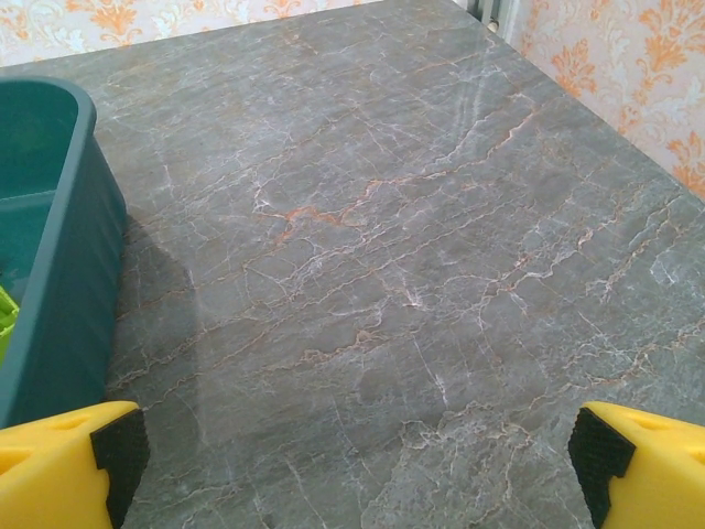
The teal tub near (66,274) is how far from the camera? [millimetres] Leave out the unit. 145
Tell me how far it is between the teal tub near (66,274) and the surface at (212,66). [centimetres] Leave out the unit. 25.4
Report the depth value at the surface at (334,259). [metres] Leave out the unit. 0.210
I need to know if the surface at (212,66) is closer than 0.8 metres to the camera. yes
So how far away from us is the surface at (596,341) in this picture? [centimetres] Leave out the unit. 17.7
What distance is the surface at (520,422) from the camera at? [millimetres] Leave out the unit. 157
